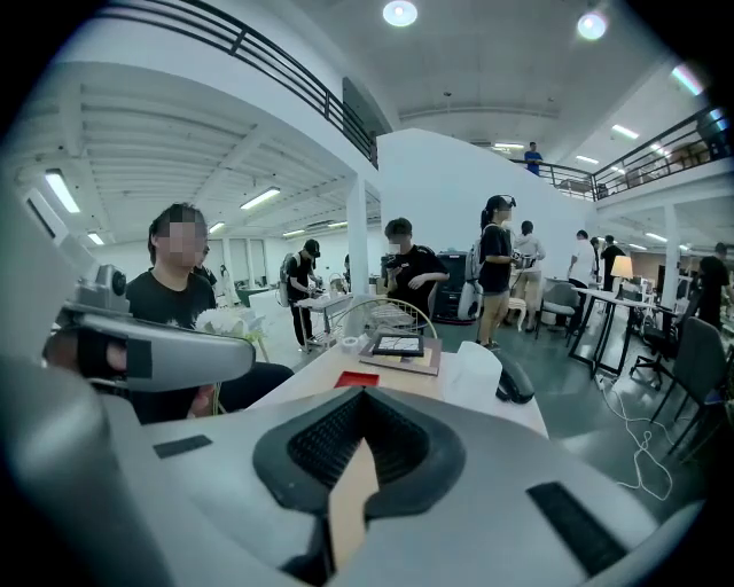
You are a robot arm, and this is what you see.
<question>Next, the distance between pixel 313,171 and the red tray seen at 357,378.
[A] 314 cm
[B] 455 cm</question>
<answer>[A] 314 cm</answer>
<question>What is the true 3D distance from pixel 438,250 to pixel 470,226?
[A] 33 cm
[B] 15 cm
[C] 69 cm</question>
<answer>[C] 69 cm</answer>
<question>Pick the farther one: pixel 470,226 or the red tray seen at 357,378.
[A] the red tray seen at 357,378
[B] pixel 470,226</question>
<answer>[B] pixel 470,226</answer>
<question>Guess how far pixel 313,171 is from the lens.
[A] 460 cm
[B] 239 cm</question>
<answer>[B] 239 cm</answer>
